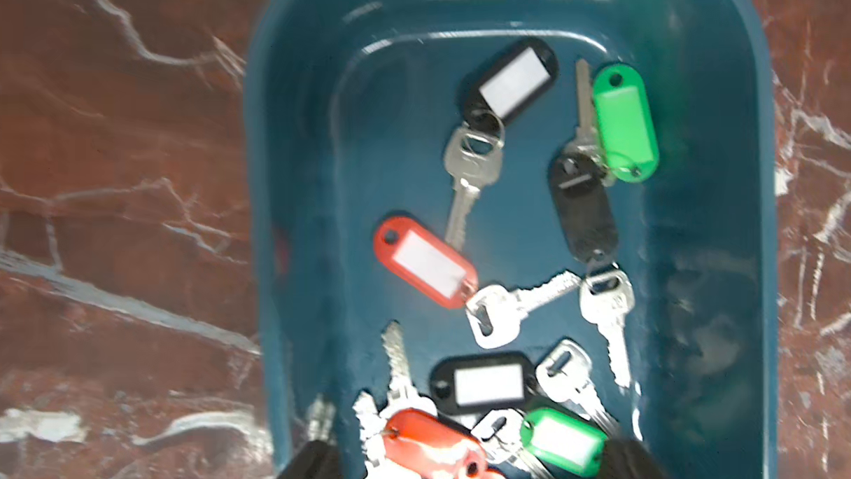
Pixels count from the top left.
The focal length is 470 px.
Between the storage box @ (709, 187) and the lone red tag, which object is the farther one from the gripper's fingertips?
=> the storage box
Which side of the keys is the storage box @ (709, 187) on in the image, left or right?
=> right
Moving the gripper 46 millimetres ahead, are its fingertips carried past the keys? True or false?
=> false
